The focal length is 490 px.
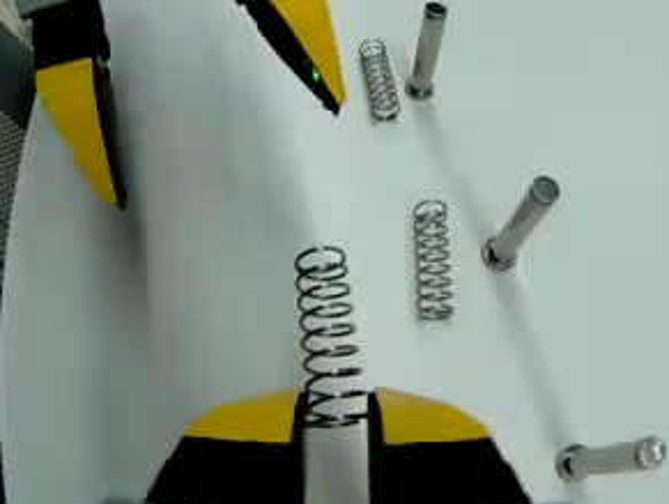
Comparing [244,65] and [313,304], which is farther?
[244,65]

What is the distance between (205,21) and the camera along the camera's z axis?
281mm

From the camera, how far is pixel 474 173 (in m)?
0.235

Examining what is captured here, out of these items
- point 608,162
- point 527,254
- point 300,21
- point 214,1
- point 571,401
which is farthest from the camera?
point 214,1

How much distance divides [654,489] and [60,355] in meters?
0.270

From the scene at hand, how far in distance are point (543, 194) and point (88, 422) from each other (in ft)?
0.661

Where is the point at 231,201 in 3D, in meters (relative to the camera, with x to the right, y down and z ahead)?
(-0.049, -0.023, 0.225)

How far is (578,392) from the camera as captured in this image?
0.620 feet

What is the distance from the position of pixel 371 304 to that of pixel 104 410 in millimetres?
123

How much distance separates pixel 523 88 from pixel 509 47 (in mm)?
38

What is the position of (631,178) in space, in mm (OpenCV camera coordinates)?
(169, -35, 237)

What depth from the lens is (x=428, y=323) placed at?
203 millimetres

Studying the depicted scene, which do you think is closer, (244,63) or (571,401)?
(571,401)

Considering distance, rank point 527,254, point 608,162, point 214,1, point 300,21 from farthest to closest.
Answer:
1. point 214,1
2. point 608,162
3. point 527,254
4. point 300,21

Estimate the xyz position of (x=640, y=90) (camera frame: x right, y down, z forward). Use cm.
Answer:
(20.9, -10.0, 26.9)

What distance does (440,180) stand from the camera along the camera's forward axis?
0.233m

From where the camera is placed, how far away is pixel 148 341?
0.195 metres

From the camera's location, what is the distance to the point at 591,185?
23.5cm

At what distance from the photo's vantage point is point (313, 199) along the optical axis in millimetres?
227

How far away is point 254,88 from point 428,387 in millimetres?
180

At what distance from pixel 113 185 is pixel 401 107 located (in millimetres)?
168

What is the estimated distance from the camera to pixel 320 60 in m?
0.144

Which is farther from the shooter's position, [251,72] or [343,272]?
[251,72]
